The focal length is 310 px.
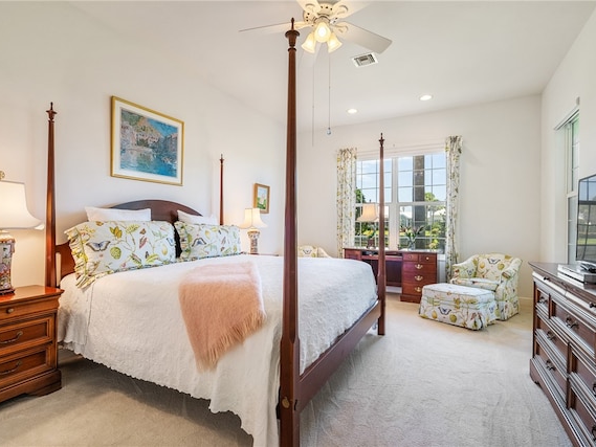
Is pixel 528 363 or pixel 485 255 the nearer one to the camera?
pixel 528 363

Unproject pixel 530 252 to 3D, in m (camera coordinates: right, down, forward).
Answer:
(3.20, 0.41, 4.40)

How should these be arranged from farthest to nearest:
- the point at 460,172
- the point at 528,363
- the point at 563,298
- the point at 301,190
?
1. the point at 301,190
2. the point at 460,172
3. the point at 528,363
4. the point at 563,298

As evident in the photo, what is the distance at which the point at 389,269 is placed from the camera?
524 cm

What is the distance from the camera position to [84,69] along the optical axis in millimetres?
2612

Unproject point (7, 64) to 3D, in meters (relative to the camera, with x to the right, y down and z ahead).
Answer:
(-2.09, -1.14, 2.16)

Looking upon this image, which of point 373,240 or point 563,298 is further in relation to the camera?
point 373,240

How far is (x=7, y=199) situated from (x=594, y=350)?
10.7 ft

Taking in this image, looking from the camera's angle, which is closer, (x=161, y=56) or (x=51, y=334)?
(x=51, y=334)

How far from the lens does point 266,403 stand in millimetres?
1361

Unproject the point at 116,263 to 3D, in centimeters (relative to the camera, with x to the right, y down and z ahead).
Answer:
(-134, 30, 224)

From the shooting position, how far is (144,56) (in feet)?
10.2

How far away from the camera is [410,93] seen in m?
4.23

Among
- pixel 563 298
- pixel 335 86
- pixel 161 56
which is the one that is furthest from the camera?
pixel 335 86

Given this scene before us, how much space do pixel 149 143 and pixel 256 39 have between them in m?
1.50

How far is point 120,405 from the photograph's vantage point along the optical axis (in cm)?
189

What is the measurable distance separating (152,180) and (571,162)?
470 centimetres

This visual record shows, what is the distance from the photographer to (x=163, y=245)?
8.86ft

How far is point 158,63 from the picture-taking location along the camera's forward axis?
10.7ft

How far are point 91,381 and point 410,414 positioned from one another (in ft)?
7.08

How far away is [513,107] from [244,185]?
3978 mm

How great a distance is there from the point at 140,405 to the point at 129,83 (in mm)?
2818

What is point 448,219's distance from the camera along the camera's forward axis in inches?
188
